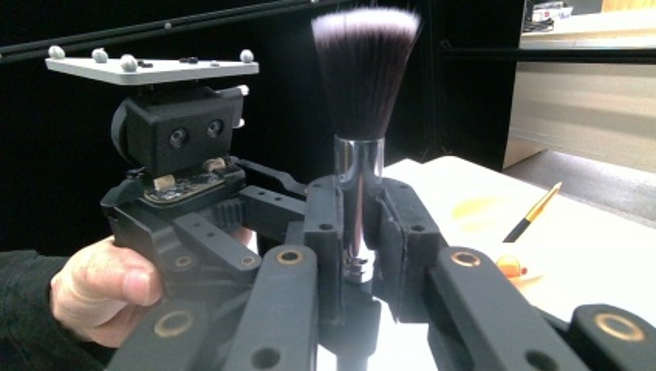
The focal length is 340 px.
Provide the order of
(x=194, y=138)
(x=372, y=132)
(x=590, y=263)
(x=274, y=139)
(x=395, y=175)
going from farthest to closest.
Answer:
(x=274, y=139), (x=395, y=175), (x=590, y=263), (x=194, y=138), (x=372, y=132)

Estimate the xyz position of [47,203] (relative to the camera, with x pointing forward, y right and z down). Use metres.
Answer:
(1.044, -0.878, 0.058)

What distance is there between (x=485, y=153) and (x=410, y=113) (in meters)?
0.374

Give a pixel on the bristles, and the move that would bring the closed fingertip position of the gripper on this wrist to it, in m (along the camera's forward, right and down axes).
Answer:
(364, 70), offset (-0.038, -0.001, -0.032)

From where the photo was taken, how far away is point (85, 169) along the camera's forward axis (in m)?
1.063

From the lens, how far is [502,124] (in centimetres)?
131.2

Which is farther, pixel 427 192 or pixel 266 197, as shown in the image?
pixel 427 192

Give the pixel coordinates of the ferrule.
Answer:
(358, 192)

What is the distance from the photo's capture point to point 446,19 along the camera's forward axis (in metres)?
1.362

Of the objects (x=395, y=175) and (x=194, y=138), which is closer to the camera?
(x=194, y=138)

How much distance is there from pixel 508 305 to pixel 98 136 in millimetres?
1266

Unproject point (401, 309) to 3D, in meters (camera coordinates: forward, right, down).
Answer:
(0.075, 0.017, 0.028)

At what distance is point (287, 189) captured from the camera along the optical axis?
18.4 centimetres

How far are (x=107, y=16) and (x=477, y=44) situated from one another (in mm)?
1256

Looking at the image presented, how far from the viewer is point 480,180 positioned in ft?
1.786

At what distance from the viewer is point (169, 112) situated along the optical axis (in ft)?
0.510

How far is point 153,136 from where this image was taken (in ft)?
0.503

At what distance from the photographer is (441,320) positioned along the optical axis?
0.216ft

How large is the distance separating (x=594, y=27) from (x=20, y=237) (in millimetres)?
2132
